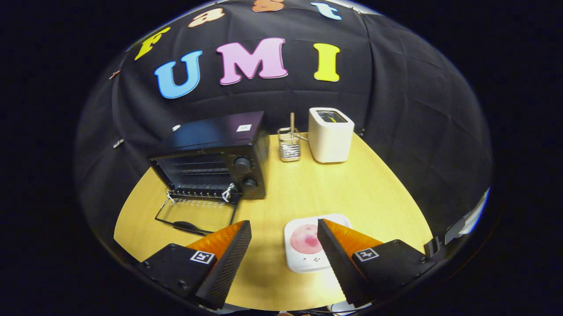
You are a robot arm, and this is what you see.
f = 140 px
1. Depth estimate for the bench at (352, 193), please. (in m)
Approximately 0.366 m.
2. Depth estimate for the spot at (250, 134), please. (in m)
Approximately 0.296 m.
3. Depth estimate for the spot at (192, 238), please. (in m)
Approximately 0.254 m.
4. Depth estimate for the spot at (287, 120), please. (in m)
Approximately 0.819 m.
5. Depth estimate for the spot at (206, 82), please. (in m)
Approximately 0.571 m.
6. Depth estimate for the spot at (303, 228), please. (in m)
Approximately 0.287 m.
